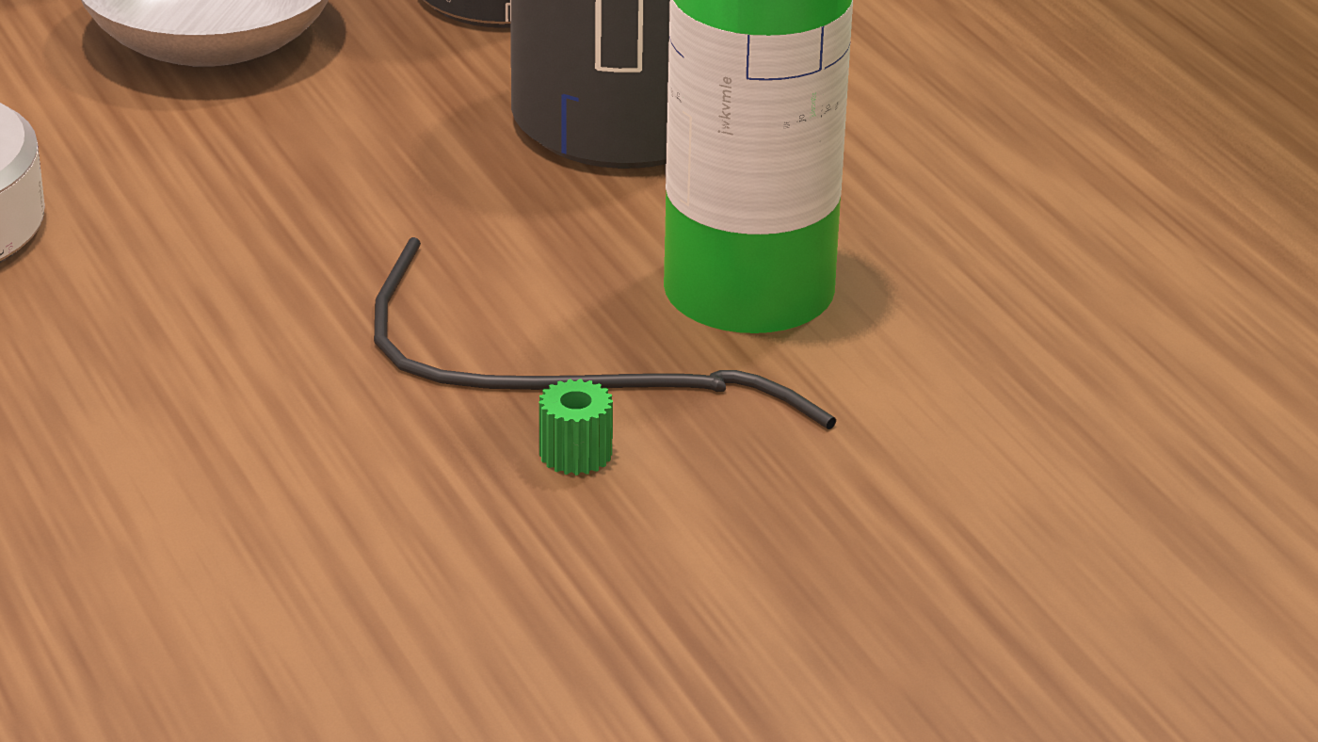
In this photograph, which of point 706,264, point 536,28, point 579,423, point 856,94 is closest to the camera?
point 579,423

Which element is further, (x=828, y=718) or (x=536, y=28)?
(x=536, y=28)

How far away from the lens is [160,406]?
1003mm

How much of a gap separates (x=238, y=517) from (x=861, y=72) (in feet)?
1.181

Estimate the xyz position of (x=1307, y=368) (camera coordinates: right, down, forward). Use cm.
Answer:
(21.9, -0.1, 103.3)

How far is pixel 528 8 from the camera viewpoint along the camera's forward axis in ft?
3.638

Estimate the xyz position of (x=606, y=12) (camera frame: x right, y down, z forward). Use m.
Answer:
(-0.019, -0.128, 1.090)

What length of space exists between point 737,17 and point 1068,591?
0.211 m

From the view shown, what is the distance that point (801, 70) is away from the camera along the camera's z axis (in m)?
0.989

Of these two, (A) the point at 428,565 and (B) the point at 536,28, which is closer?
(A) the point at 428,565

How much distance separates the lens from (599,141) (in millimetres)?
1120

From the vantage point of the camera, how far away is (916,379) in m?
1.024

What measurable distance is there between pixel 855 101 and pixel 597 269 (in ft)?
0.514

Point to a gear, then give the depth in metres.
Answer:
[575, 427], 0.965 metres

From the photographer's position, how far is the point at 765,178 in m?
1.009

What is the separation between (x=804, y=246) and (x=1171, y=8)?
0.287 meters

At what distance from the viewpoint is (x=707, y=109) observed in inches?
39.39

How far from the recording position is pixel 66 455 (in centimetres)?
97.9
